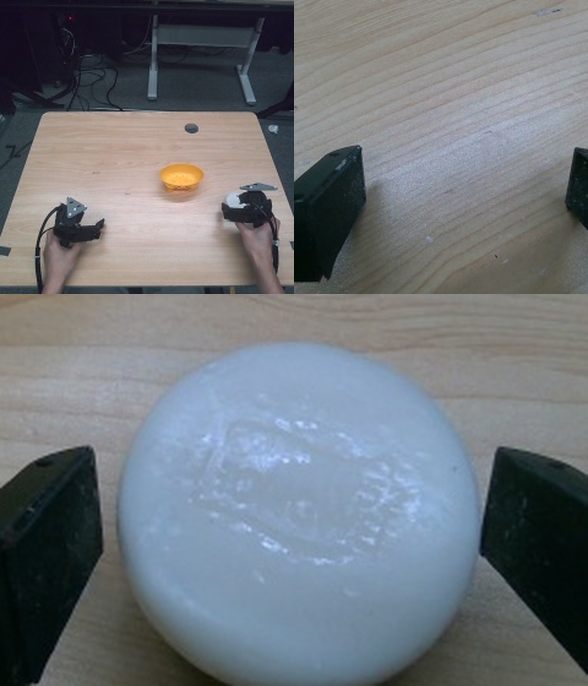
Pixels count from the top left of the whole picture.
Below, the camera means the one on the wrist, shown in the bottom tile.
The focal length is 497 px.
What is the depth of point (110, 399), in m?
0.130
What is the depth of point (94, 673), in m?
0.105
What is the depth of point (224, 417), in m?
0.088
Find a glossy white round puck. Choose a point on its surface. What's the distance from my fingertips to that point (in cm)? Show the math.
Where the fingertips would meet: at (289, 484), depth ≈ 11.2 cm
Glossy white round puck: at (292, 514), depth ≈ 8.2 cm
Ahead = object depth − fingertip depth = 8.2 − 11.2 = -3.0 cm
Right of the fingertips ≈ -0.2 cm
Down from the fingertips ≈ 0.3 cm
Straight-line distance = √(ahead² + right² + down²) = √((-3.0)² + (-0.2)² + 0.3²) = 3.0 cm
